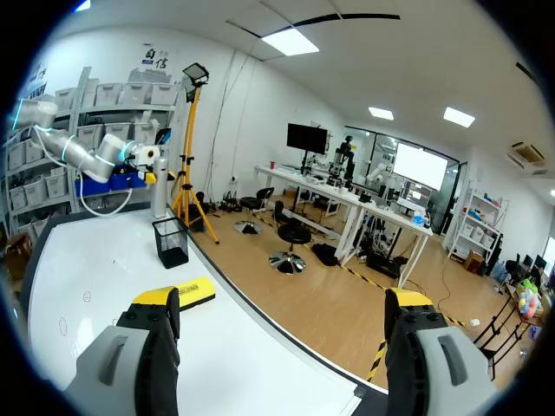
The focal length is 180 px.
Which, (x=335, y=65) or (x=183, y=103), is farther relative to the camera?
(x=335, y=65)

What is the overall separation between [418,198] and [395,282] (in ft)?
3.245

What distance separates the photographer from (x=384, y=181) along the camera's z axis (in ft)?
9.142

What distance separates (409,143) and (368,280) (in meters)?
4.614

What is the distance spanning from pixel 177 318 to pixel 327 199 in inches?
140.67

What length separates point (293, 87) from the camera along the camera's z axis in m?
3.250

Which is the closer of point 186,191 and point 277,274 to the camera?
point 277,274

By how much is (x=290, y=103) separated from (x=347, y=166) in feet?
6.080

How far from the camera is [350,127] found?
5.242 metres

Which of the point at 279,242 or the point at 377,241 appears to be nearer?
the point at 279,242

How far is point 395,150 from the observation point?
454.9cm

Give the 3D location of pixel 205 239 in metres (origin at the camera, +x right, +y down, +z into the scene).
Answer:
(-0.846, 0.303, 1.872)

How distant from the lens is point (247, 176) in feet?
10.462

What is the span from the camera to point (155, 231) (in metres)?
0.349

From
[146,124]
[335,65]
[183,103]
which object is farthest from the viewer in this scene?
[335,65]

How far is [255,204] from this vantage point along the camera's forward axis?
6.941ft

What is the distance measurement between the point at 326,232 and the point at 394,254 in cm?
120.4

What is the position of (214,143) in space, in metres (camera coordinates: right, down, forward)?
(-1.021, -1.040, 2.500)

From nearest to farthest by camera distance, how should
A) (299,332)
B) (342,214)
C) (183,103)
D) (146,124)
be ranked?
(299,332)
(146,124)
(183,103)
(342,214)

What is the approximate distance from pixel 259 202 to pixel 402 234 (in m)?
3.134

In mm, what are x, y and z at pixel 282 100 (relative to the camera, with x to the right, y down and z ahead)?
(4, -2234, 3160)

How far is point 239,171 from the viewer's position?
3024 mm

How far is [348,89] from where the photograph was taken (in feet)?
10.149
